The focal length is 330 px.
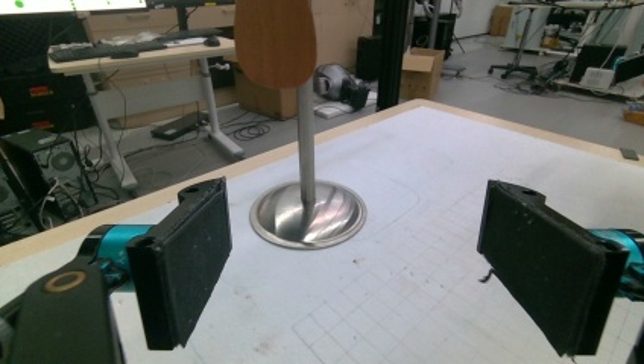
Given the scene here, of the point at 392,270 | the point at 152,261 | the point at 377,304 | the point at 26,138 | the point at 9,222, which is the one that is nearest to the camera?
the point at 152,261

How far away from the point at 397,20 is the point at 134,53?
3.659 ft

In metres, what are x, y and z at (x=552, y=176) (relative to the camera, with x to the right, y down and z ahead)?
(0.352, -0.008, 0.501)

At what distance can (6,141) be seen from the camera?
1354 mm

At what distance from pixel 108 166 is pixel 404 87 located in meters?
2.27

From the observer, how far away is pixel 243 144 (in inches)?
82.66

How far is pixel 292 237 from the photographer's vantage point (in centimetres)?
37.9

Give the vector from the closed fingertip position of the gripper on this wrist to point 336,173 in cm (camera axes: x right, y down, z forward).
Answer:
(1.2, -2.1, 40.2)

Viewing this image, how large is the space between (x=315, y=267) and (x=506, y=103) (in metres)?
3.06

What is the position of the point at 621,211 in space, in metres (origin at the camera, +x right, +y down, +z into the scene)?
(0.389, 0.038, 0.425)

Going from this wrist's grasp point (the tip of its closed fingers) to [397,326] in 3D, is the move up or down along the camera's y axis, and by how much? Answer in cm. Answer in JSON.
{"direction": "down", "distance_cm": 11.8}

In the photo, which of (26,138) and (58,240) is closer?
(58,240)

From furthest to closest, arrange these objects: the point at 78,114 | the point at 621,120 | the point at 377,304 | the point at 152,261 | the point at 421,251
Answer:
the point at 621,120
the point at 78,114
the point at 421,251
the point at 377,304
the point at 152,261

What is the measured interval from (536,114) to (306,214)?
286.3cm

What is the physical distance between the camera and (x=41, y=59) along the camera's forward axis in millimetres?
2029

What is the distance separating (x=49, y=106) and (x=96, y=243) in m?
2.74

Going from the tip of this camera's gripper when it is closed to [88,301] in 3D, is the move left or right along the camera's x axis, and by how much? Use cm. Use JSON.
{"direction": "left", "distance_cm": 4.7}

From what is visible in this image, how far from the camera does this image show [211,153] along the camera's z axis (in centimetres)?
198.2

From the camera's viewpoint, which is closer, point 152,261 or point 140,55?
point 152,261

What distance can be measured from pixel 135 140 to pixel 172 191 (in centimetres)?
199.0

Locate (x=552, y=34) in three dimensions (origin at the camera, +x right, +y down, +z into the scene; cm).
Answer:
(333.6, -215.2, 474.4)

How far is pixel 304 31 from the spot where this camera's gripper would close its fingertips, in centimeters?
21.4

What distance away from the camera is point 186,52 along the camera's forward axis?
4.735 ft

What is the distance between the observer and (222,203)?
0.304 feet

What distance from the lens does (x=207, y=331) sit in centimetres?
28.1

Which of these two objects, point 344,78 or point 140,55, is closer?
point 140,55

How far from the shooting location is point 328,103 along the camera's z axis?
2.66 m
